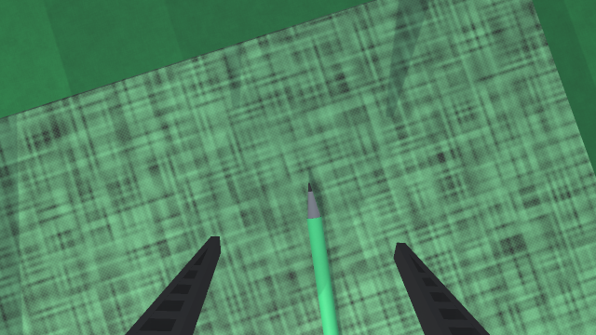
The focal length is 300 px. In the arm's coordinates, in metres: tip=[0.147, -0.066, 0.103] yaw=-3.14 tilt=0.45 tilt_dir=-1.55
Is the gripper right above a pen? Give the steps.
Pen: pixel (321, 267)
Going straight down, the gripper lands at: (305, 232)
Error right in the picture ≈ 0.011 m
Error up in the picture ≈ -0.022 m
Picture right, in the arm's axes = (cos(yaw), sin(yaw)) = (cos(-3.14), sin(-3.14)) = (-1.000, -0.002)
Picture up, in the arm's axes = (-sin(yaw), cos(yaw)) = (0.002, -1.000)
Move = error right * picture right + error up * picture up = 0.011 * (-1.000, -0.002) + (-0.022) * (0.002, -1.000) = (-0.011, 0.022) m
Goal = tip + move = (0.147, -0.066) + (-0.011, 0.022) = (0.136, -0.044) m
Distance to move = sqrt((-0.011)^2 + 0.022^2) = 0.025 m
Lined up (within 0.02 m)? 0.025 >= 0.02, so no
